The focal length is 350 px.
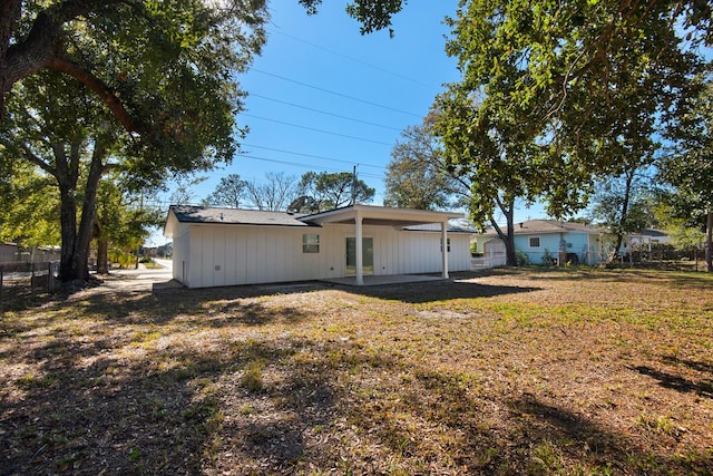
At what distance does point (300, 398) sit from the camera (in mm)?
3041

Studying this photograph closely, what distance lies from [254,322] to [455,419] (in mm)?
4297

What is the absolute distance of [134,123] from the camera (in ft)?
21.4

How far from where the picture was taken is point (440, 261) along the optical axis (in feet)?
60.9

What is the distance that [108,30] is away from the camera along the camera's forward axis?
5.13 meters

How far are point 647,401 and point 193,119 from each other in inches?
303

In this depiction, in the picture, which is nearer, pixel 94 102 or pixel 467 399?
pixel 467 399

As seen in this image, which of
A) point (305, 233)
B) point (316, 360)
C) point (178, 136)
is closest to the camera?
point (316, 360)

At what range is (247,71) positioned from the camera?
991 cm

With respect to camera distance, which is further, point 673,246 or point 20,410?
point 673,246

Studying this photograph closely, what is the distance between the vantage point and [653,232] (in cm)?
3834

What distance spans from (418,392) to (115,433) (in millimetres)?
2391

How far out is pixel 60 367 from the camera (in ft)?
12.7

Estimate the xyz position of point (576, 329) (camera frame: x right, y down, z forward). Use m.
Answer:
(3.52, 1.46, 5.55)

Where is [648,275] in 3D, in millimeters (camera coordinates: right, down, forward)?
(12482, 1617, 14781)

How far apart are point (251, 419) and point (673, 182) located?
12.2m

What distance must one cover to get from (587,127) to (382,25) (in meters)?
3.88

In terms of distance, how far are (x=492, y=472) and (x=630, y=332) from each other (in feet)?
15.4

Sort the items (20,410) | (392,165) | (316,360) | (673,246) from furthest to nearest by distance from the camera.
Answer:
(673,246) > (392,165) > (316,360) > (20,410)

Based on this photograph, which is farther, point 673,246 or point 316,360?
point 673,246

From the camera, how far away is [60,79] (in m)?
6.80

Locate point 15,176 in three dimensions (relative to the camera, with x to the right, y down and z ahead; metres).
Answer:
(-13.19, -2.37, 13.38)

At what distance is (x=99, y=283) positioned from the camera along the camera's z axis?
1406cm
